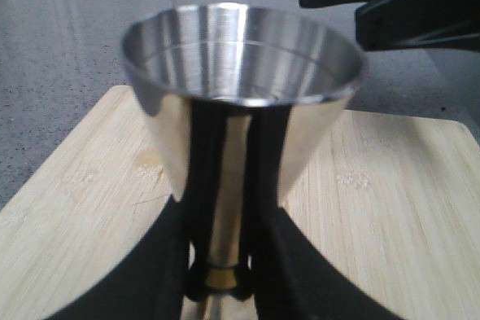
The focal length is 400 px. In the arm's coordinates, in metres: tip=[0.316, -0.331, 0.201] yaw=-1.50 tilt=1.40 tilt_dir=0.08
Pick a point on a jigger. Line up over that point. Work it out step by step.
Jigger: pixel (241, 85)
Spot straight below the gripper: below the picture
Offset right in the picture ≈ 0.006 m
Offset up in the picture ≈ 0.009 m
Picture right, in the arm's axes = (cos(yaw), sin(yaw)) = (cos(-1.50), sin(-1.50)) = (0.071, -0.997)
Picture up, in the arm's axes = (-sin(yaw), cos(yaw)) = (0.997, 0.071)
Move = offset right × picture right + offset up × picture up = 0.006 × (0.071, -0.997) + 0.009 × (0.997, 0.071) = (0.009, -0.005) m
New position = tip + move = (0.316, -0.331) + (0.009, -0.005) = (0.325, -0.336) m
Length of the move = √(0.009² + (-0.005)²) = 0.010 m
Already lined up (within 0.02 m)? 0.010 < 0.02, so yes
